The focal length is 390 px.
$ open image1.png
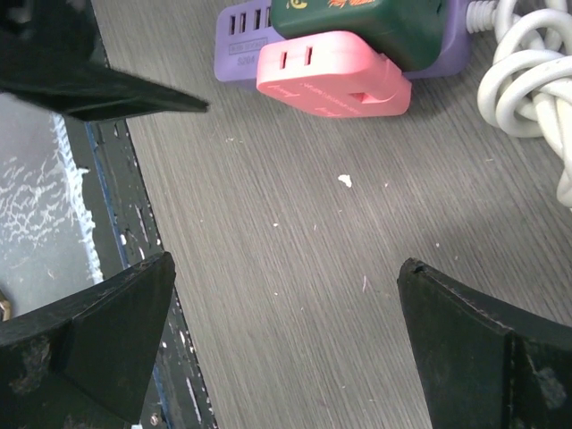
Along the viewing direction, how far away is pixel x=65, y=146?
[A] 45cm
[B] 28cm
A
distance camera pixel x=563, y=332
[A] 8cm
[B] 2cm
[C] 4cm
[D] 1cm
A
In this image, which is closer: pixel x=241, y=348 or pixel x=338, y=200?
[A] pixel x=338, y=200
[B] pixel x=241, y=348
A
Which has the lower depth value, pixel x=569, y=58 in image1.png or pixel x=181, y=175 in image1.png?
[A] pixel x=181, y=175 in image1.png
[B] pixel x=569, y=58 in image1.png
B
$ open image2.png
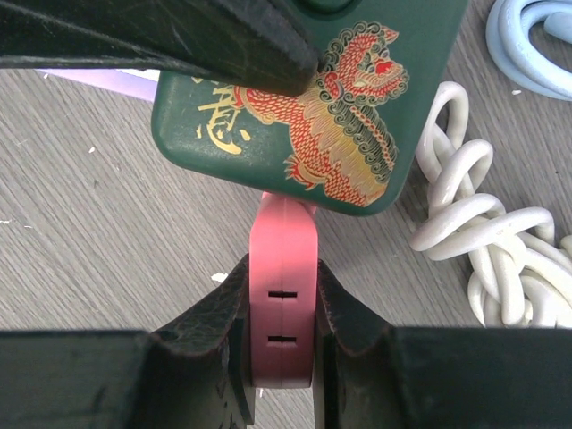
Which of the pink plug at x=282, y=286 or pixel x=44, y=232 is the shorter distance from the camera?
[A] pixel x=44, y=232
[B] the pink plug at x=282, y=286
B
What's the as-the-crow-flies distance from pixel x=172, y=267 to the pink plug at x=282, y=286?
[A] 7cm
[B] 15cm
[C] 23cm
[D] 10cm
D
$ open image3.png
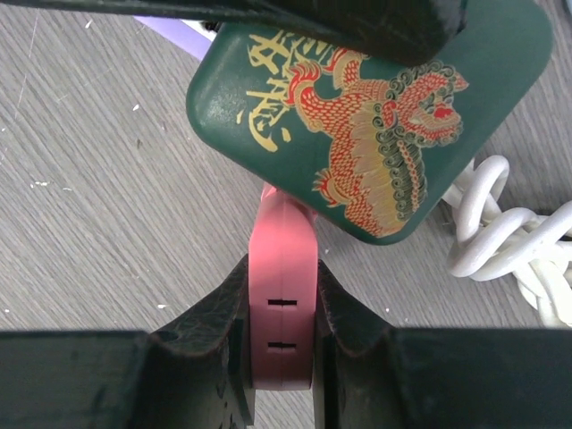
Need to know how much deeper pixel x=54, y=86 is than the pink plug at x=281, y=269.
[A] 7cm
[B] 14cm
A
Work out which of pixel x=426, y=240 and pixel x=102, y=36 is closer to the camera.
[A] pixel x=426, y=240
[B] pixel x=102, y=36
B
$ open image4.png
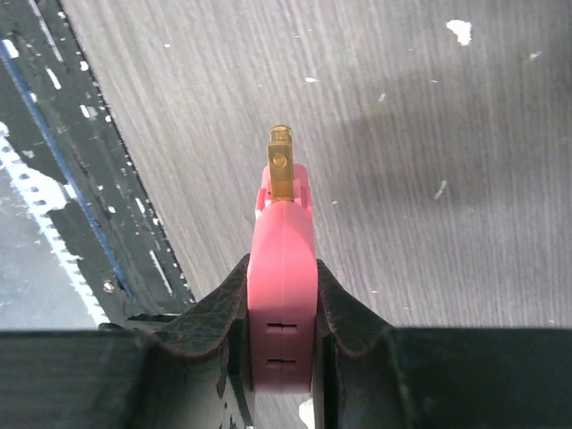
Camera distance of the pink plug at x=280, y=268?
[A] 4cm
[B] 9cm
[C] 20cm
B
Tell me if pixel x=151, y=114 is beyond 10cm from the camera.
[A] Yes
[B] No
A
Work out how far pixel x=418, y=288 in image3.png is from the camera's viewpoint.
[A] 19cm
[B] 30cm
A
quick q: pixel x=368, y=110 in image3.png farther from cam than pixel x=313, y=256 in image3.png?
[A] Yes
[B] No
B
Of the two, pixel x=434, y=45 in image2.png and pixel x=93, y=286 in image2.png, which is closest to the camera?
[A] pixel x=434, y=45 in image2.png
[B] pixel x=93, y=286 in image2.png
A
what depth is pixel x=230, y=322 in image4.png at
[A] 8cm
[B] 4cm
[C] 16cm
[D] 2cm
A
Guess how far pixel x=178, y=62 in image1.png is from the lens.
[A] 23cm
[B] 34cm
B
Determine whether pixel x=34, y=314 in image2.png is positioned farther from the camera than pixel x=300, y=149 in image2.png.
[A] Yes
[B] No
A
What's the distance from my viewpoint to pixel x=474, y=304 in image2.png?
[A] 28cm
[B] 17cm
B
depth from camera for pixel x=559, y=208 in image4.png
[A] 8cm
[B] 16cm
B
